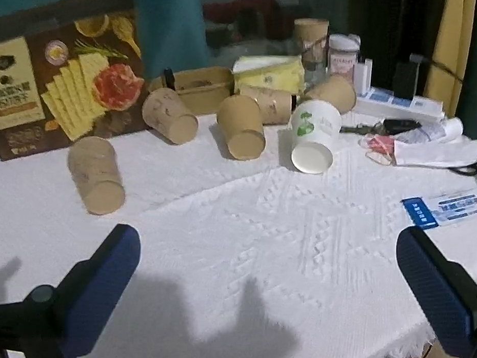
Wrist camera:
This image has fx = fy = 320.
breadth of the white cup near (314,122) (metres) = 0.055
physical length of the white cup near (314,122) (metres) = 0.102
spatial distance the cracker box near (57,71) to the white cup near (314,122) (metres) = 0.419
